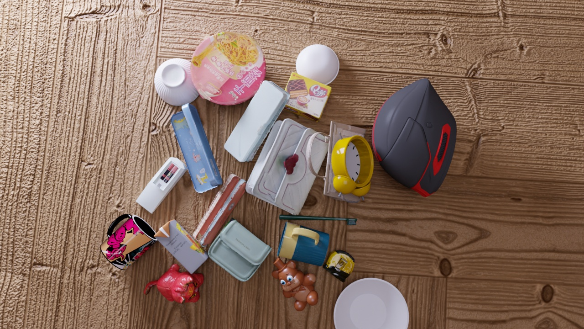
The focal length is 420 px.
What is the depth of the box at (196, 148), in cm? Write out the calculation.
Endpoints: (181, 105), (211, 189)
Physical size ≈ 21.2 cm
Size in pixels = √((211 − 181)² + (189 − 105)²) = 89 px
Depth = focal length × physical size / size in pixels = 420 × 21.2 / 89 = 100.0 cm
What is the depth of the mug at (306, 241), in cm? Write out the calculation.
Endpoints: (280, 238), (327, 250)
Physical size ≈ 11.2 cm
Size in pixels = √((327 − 280)² + (250 − 238)²) = 49 px
Depth = focal length × physical size / size in pixels = 420 × 11.2 / 49 = 96.0 cm
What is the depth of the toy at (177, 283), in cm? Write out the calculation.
Endpoints: (147, 283), (199, 297)
Physical size ≈ 12.3 cm
Size in pixels = √((199 − 147)² + (297 − 283)²) = 54 px
Depth = focal length × physical size / size in pixels = 420 × 12.3 / 54 = 95.7 cm
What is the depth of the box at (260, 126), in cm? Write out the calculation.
Endpoints: (278, 85), (234, 158)
Physical size ≈ 20.0 cm
Size in pixels = √((278 − 234)² + (158 − 85)²) = 85 px
Depth = focal length × physical size / size in pixels = 420 × 20.0 / 85 = 98.8 cm
